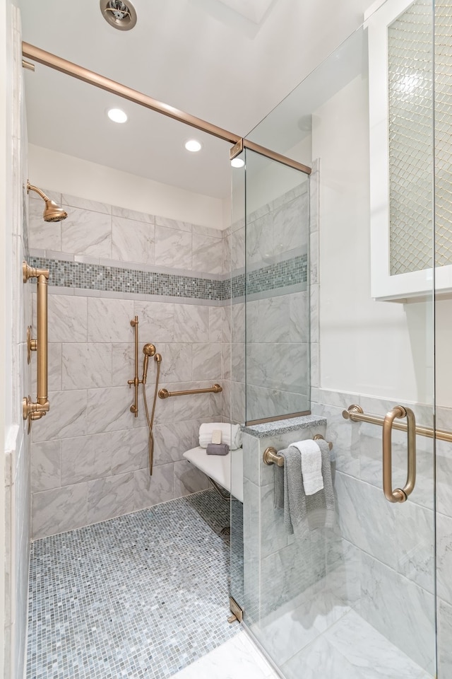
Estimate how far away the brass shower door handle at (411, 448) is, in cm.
93.5
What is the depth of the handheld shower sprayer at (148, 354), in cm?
233.8
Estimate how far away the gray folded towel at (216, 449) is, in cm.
228.3
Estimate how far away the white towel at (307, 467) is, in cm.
126.0
